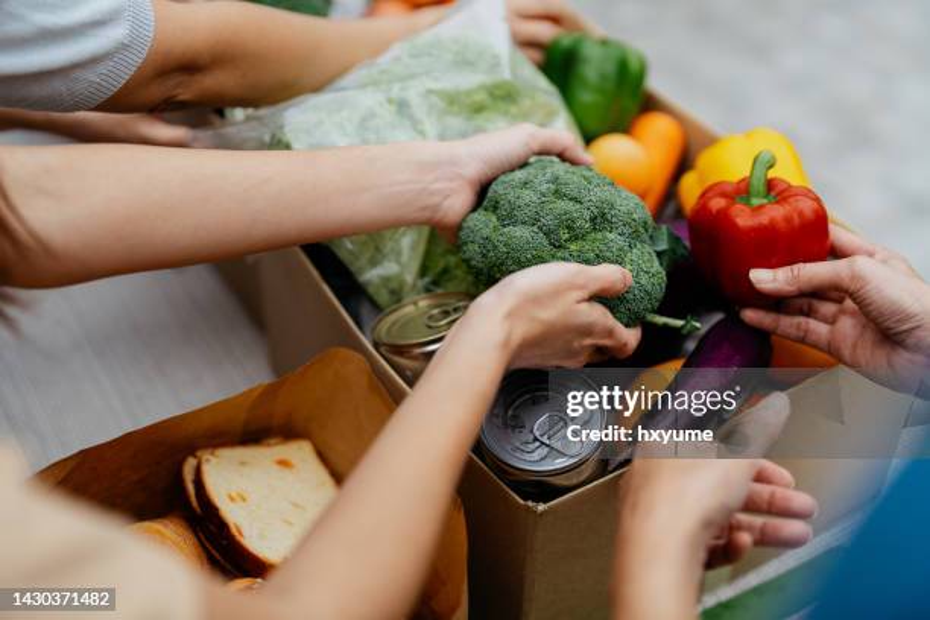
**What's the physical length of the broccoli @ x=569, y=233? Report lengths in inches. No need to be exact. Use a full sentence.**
Measured end to end, the broccoli @ x=569, y=233 is approximately 6 in.

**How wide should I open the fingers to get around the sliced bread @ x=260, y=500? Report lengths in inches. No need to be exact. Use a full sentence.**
The width of the sliced bread @ x=260, y=500 is 3 in.

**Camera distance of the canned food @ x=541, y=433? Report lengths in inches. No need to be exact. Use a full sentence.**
The canned food @ x=541, y=433 appears at a camera distance of 33 in.

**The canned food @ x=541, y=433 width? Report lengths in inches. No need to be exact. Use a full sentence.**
To grasp the canned food @ x=541, y=433, the gripper must open about 3 in.

